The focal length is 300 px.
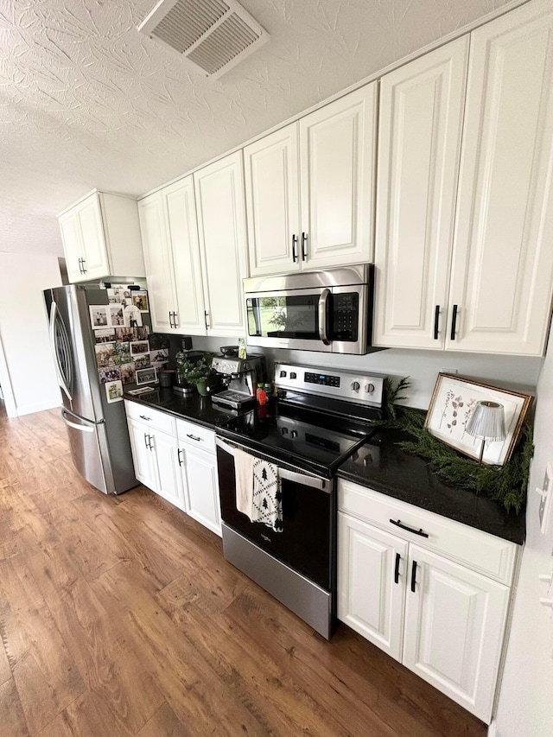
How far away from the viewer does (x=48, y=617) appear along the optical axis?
1.62 m

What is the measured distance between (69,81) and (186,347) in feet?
6.15

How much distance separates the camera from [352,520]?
4.14 feet

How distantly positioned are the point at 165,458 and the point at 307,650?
1447 mm

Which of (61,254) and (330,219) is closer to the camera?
(330,219)

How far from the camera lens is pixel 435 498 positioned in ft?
3.46

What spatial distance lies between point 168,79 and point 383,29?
0.80m

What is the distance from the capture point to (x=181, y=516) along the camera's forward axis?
235cm

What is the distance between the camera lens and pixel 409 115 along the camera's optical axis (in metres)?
1.14

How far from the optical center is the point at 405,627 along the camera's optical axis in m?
1.20

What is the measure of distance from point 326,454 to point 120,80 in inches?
67.9

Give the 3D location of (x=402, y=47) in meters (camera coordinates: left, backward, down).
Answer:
(-0.45, -1.07, -1.14)

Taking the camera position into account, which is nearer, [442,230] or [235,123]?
[442,230]

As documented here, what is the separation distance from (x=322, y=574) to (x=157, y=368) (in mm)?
2074

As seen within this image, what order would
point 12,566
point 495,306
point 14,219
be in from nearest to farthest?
point 495,306, point 12,566, point 14,219

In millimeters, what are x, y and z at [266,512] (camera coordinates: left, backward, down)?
(49, -1468, 705)

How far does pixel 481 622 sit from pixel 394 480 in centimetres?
50

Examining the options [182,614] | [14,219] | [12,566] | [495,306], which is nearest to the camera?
[495,306]

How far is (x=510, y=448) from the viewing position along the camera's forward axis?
112 cm

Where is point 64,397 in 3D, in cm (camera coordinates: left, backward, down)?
(196, -277, 27)

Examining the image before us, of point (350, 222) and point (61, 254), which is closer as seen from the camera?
point (350, 222)

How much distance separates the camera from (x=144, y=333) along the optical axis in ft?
8.54

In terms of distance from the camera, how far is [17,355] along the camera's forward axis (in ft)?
15.4
